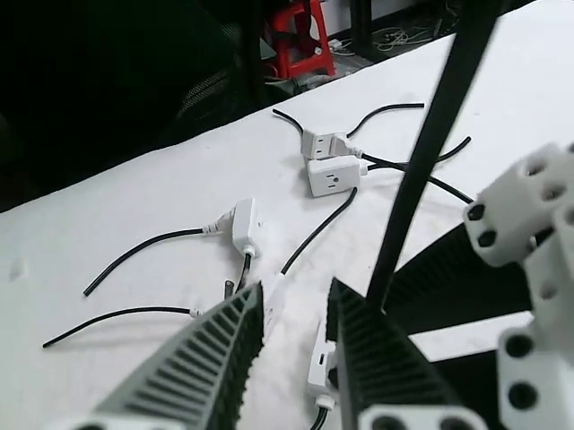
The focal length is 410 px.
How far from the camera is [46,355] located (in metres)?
0.297

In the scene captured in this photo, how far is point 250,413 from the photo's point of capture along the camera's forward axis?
0.809 feet

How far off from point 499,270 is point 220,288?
0.230 m

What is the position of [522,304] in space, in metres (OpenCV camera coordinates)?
(0.064, 0.025, 0.108)

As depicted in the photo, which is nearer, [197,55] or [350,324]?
[350,324]

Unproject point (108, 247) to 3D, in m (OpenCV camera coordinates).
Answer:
(-0.149, 0.033, 0.356)

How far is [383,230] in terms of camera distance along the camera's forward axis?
0.320 metres

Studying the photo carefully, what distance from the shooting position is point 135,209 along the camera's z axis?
0.381 meters

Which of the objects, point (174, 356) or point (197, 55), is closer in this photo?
point (174, 356)

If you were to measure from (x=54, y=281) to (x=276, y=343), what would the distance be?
0.200 meters

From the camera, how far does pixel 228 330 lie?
102mm

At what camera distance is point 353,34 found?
52.21 inches

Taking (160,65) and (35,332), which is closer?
(35,332)

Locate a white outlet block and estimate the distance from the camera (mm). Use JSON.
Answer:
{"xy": [320, 363], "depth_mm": 260}

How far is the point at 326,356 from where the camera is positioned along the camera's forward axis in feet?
0.848

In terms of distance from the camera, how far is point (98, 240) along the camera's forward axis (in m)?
0.364

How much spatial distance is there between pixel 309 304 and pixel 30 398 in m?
0.200

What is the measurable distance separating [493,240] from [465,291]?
1.6 cm
